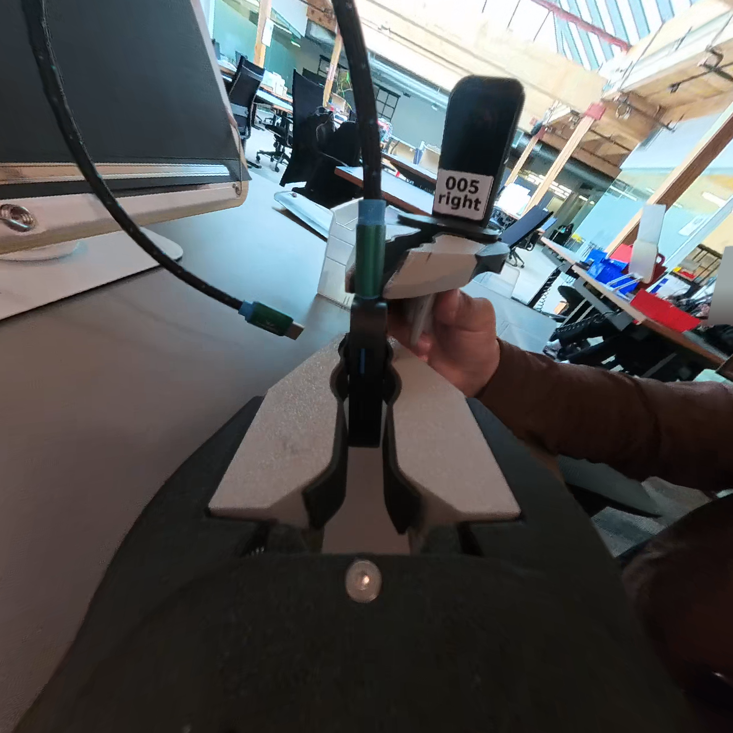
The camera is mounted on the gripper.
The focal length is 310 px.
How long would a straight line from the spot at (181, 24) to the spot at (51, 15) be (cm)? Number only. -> 12
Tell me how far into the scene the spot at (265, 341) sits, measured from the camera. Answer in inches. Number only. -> 11
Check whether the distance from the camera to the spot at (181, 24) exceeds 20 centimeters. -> Yes.
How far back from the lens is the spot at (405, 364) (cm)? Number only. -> 11
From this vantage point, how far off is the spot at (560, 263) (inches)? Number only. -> 118
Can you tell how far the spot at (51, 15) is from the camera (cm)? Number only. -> 16
